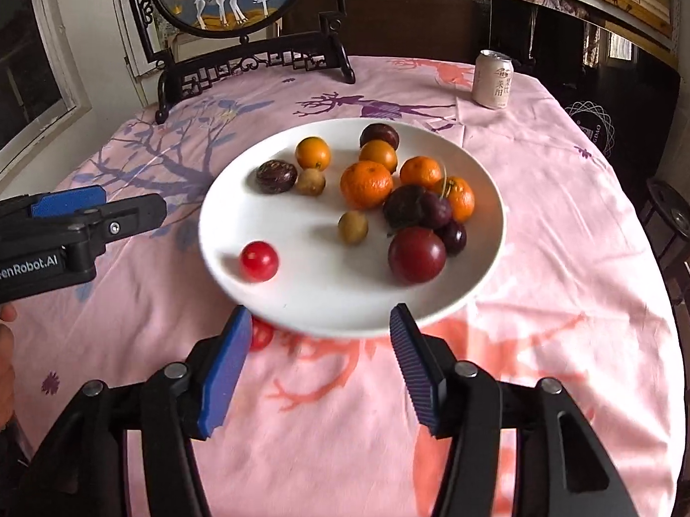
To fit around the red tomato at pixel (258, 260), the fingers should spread 3 centimeters.
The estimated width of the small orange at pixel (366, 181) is 4 centimeters.
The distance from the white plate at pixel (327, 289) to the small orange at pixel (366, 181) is 9 centimeters.
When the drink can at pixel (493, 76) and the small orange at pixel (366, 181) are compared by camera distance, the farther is the drink can.
